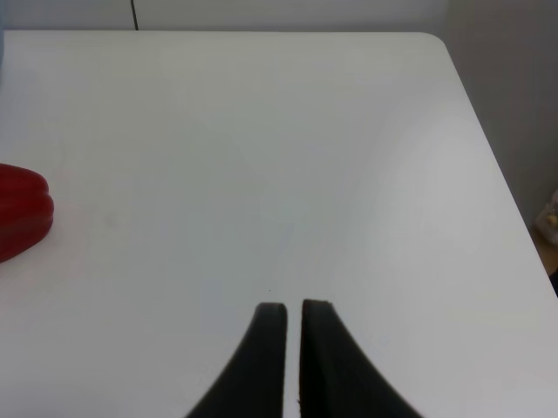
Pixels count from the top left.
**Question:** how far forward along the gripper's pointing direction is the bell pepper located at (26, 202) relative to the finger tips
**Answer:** About 30.5cm

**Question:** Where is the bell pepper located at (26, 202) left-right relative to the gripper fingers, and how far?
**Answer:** Left by 20.8cm

